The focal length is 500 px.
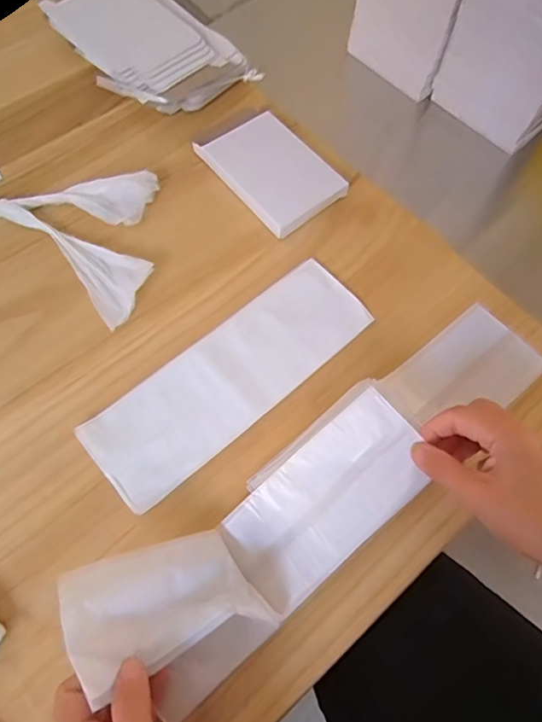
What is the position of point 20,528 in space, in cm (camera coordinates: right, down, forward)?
(-18.4, 12.3, 37.5)

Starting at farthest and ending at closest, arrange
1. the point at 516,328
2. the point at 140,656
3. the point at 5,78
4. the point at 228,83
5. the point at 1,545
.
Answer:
the point at 5,78 > the point at 228,83 > the point at 516,328 > the point at 1,545 > the point at 140,656

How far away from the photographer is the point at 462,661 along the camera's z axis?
37.0 cm

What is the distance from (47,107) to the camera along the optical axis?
56.5 cm

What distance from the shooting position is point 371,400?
1.137 feet

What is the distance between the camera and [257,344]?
1.415 ft

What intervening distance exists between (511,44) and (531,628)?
538 mm

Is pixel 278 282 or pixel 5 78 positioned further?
pixel 5 78

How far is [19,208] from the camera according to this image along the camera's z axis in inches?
18.73

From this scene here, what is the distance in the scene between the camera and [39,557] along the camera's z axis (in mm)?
366

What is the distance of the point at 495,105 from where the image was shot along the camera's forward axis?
22.15 inches

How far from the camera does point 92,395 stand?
421mm

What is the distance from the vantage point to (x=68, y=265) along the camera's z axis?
459 mm

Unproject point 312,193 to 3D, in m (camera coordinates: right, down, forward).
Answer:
(0.040, -0.160, 0.475)

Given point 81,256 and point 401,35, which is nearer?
point 81,256

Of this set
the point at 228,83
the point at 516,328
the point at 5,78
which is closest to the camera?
the point at 516,328

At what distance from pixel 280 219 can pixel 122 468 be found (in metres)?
0.26

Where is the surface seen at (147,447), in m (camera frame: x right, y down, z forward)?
(-0.095, 0.067, 0.390)

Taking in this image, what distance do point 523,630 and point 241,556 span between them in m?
0.22

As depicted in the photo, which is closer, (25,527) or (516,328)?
(25,527)

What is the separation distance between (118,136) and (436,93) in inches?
15.04

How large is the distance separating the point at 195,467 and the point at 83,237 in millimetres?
244

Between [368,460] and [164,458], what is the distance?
0.508 ft
